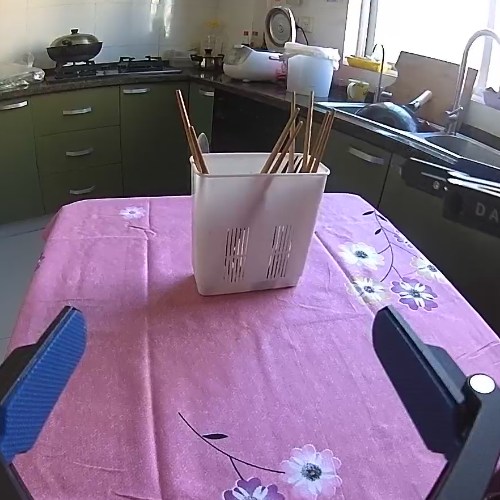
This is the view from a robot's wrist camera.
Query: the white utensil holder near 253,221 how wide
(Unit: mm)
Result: 138 millimeters
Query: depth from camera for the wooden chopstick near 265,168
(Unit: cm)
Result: 35.3 centimeters
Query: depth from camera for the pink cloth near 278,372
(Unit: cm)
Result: 31.7 centimeters
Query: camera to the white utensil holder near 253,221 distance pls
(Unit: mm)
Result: 369 millimeters
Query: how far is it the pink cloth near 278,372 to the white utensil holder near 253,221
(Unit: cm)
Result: 15.9 centimeters
